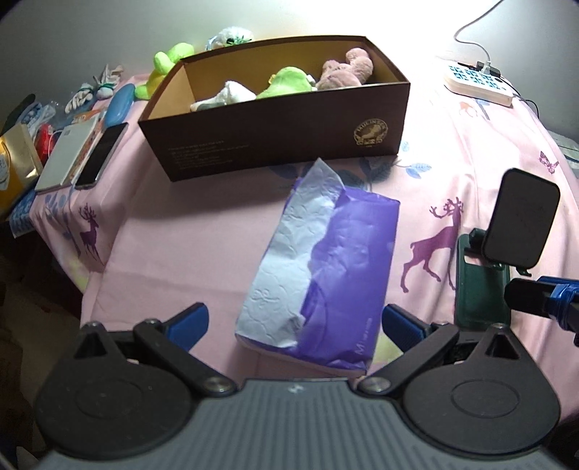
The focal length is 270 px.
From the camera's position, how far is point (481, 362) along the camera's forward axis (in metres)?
0.055

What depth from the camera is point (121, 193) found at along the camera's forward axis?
1.262 feet

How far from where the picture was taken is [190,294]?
26.9cm

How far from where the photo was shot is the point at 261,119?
0.901 feet

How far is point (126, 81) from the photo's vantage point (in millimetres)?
619

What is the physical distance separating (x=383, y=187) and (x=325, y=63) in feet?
0.872

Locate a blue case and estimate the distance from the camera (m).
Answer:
(118, 105), 0.482 m

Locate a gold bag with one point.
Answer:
[14,162]

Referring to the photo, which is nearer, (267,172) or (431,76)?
(267,172)

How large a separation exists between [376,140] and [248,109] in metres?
0.166

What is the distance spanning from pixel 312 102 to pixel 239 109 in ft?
0.256

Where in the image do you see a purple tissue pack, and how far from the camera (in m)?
(336, 274), 0.194 m

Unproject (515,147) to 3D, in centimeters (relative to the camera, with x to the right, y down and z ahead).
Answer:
(38.3, -16.4, 33.8)

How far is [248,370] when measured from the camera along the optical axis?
225 millimetres

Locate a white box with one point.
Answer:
[67,159]

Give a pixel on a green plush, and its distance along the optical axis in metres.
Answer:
(285,82), 0.319 metres

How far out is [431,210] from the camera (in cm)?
30.1

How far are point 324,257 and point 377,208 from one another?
0.068 m

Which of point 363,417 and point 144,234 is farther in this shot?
point 144,234

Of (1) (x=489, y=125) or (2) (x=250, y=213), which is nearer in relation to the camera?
(2) (x=250, y=213)

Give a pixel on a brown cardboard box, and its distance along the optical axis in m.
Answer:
(282, 141), 0.311 m

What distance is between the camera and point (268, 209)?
1.040ft

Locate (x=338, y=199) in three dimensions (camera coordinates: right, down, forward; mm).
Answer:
(33, -34, 220)
